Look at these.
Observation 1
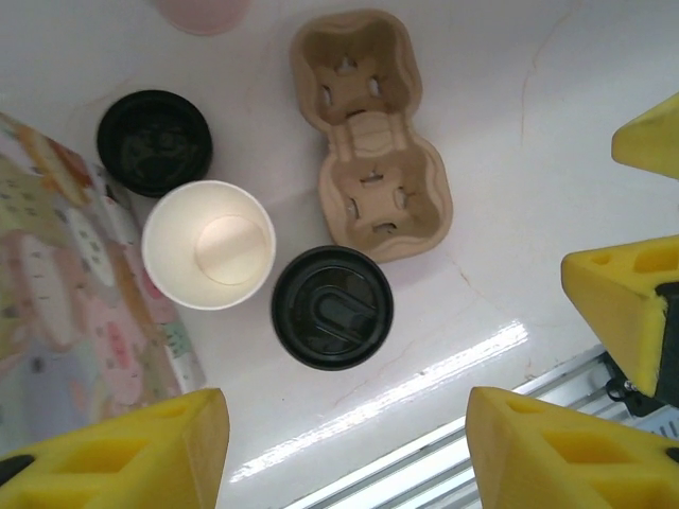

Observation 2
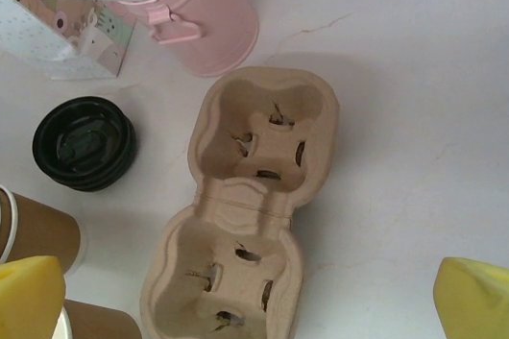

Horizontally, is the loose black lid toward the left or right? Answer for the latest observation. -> left
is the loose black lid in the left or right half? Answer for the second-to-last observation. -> left
